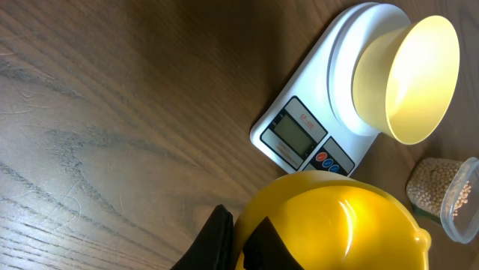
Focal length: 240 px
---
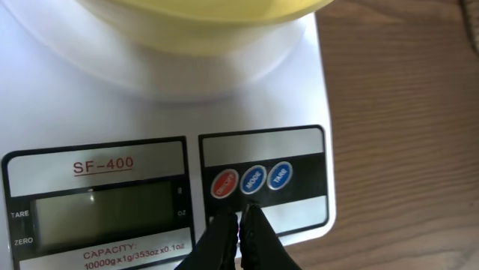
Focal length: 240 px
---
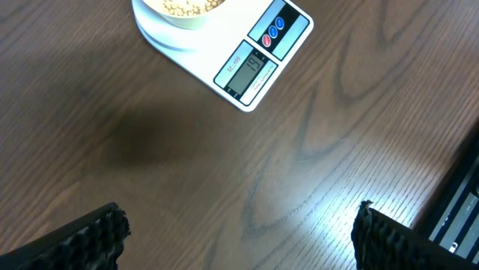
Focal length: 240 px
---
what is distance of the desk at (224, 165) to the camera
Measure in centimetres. 31.0
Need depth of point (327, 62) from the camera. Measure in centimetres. 32.4
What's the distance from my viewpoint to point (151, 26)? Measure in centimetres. 29.4
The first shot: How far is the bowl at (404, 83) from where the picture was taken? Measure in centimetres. 26.8
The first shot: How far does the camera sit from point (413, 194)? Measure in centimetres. 40.9
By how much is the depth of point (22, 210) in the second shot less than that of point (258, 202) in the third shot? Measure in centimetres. 21.4
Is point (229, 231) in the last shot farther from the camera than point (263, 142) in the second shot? yes
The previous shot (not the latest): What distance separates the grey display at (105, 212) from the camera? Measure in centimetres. 9.9
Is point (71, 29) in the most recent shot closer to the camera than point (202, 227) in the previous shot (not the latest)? no
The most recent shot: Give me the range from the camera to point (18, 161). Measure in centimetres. 31.4
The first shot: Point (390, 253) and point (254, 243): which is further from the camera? point (390, 253)
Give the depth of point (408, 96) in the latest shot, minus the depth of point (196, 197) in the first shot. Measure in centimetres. 8.3
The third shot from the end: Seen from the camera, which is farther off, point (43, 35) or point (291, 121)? point (291, 121)
